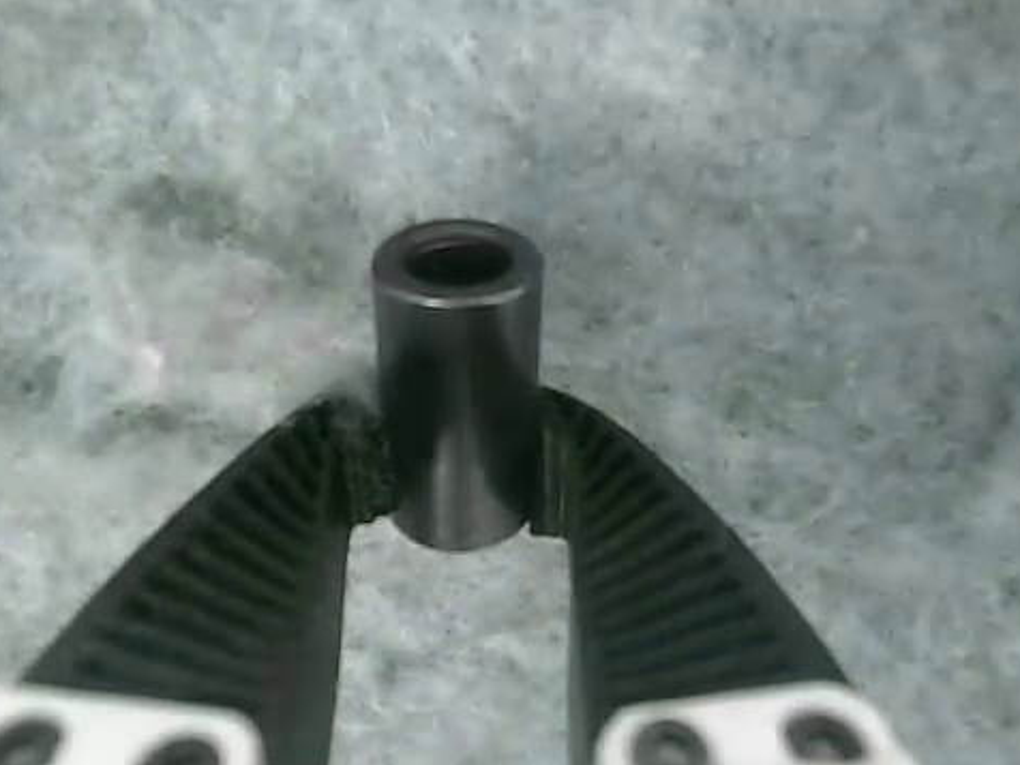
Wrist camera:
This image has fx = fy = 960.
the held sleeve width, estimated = 0.018 metres
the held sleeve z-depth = 0.104 metres
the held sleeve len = 0.040 metres
